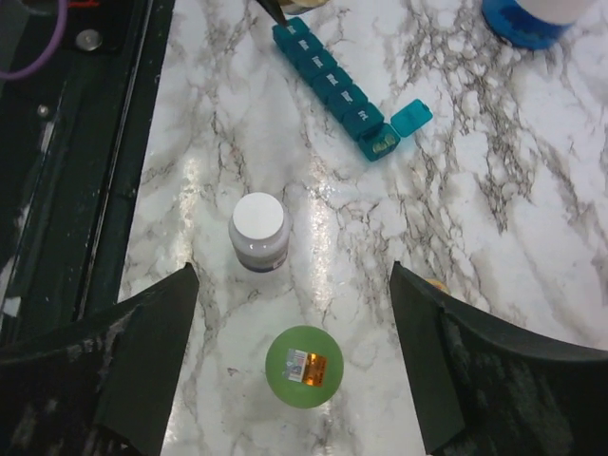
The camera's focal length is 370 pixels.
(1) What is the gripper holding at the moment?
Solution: The gripper isn't holding anything; its dark jaws are open.
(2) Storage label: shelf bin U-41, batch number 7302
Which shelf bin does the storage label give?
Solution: U-41
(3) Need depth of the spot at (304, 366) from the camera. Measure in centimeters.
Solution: About 23.0cm.
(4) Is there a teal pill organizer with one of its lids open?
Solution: Yes, one lid is open.
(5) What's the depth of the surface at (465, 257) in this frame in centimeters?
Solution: About 37.7cm.
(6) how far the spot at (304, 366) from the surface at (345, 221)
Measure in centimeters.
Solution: About 18.1cm.
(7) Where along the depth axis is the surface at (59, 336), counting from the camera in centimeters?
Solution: About 8.5cm.
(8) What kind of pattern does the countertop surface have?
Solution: White marble with grey veins
